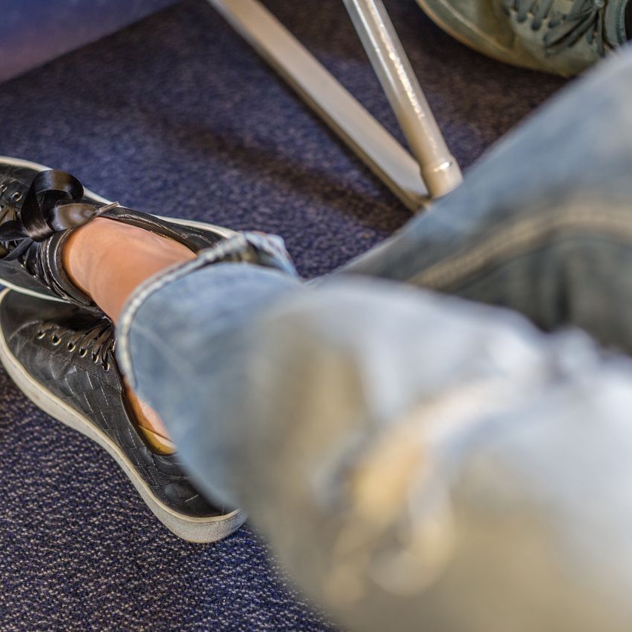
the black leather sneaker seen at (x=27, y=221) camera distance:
101.0 cm.
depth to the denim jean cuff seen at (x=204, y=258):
73.9 cm.
